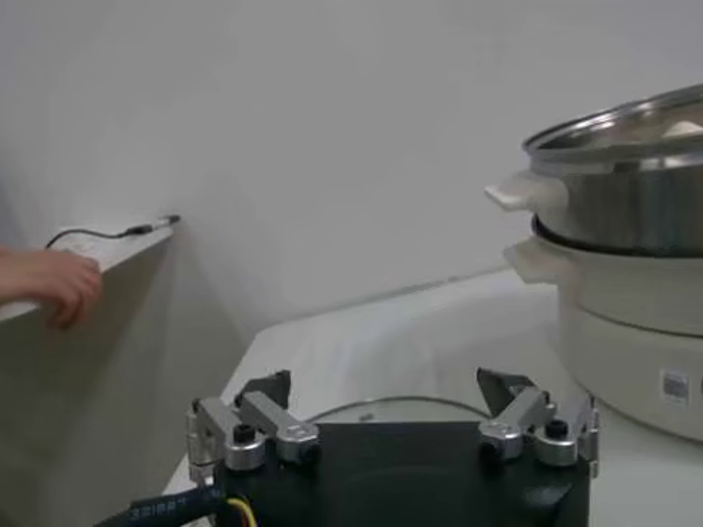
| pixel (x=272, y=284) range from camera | 30.8 inches |
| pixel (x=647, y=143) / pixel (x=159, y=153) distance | 26.4 inches |
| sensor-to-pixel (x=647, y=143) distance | 10.5 inches |
